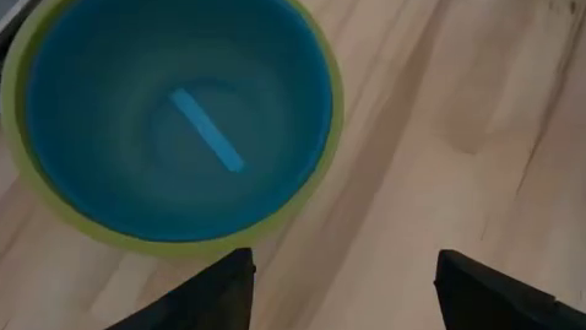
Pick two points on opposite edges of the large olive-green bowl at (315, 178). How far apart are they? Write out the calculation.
Physical span ≈ 18.8 cm
Opposite edges: (3, 119), (342, 119)
Span in pixels = 342 − 3 = 339 px
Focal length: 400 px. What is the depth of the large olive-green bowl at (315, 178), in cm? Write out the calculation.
Depth = focal length × physical span ÷ span in pixels = 400 × 18.8 ÷ 339 = 22.2 cm
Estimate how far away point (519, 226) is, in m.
0.35
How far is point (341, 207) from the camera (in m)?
0.32
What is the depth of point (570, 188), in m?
0.36
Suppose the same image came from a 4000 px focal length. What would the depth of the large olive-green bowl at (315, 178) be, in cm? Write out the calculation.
Depth = focal length × physical span ÷ span in pixels = 4000 × 18.8 ÷ 339 = 221.8 cm
